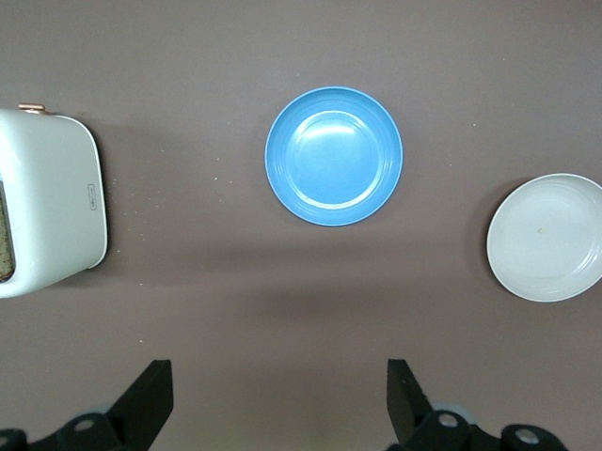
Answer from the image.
1. Would you say the blue plate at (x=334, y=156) is less than 200 mm from the gripper's fingertips? Return a boolean.
False
2. Work out how far left or right the white toaster is from the claw. I need it in mm.
Left: 299 mm
3. Ignoring left-right and up-down, how far ahead of the fingers along the approach axis is the white toaster? I need it in mm.
276 mm
